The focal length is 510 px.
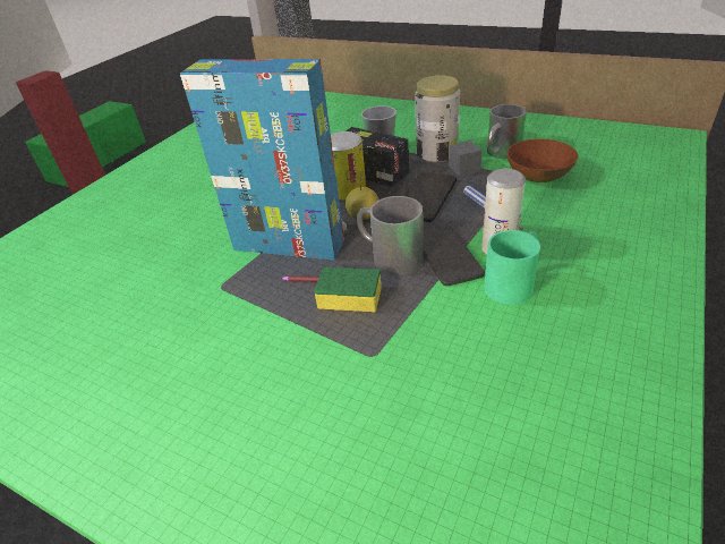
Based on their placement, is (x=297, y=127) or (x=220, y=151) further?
(x=220, y=151)

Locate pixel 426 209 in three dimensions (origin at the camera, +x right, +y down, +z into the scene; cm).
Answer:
(11.4, -11.2, 91.5)

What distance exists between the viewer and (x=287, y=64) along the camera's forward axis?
26.81 inches

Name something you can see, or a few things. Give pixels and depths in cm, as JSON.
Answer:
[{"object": "phone", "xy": [450, 256], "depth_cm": 80.4}, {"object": "mug", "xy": [395, 239], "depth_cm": 74.9}]

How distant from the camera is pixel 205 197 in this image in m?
1.032

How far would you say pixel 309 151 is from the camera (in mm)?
716

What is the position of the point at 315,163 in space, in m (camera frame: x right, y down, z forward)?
(-0.067, -0.153, 0.727)

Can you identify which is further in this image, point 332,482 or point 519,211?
point 519,211

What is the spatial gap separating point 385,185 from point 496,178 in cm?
31.3

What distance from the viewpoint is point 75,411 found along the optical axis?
642 millimetres

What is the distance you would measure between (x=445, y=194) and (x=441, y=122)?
0.157 m

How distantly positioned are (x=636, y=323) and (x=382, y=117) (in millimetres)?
656

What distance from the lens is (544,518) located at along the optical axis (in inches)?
19.47

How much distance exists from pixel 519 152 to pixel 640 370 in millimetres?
527

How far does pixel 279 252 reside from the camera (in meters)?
0.855

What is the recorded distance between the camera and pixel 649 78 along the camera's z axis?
1.090 metres

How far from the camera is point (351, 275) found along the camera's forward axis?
2.447ft

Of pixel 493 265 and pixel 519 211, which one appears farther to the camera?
pixel 519 211
